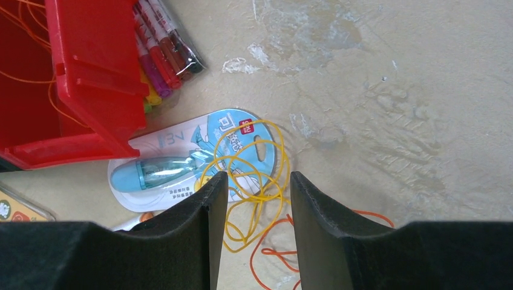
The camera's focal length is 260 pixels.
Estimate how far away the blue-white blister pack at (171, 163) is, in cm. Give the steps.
Real size ≈ 15.3 cm
Endpoints: (108, 174), (272, 146)
Size in the image = √((272 − 108)² + (174 − 146)²) = 166 px
Depth = focal length × real size / size in the image = 260 × 15.3 / 166 = 24.0 cm
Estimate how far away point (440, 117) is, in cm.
19.3
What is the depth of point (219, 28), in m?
0.231
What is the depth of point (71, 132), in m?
0.253
